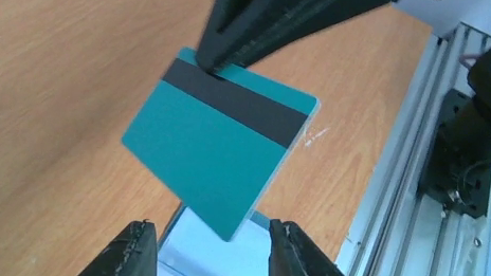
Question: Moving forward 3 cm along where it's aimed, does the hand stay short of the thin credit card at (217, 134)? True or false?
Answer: True

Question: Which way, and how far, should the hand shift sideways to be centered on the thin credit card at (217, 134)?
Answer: Right by 0.1 cm

